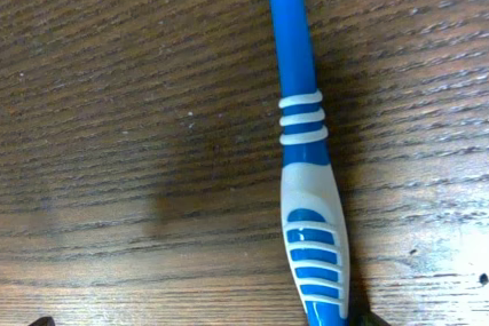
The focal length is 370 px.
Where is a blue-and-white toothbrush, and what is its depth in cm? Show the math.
Position in the image: (314, 227)
Endpoints: (281, 207), (338, 197)
Apparent size = sqrt((338 - 281)**2 + (207 - 197)**2) = 58 px
Physical size ~ 1.2 cm
Distance from the camera = focal length * physical size / apparent size = 370 * 1.2 / 58 = 7.7 cm
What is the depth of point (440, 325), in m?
0.089
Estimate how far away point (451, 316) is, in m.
0.087
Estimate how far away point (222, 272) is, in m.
0.102
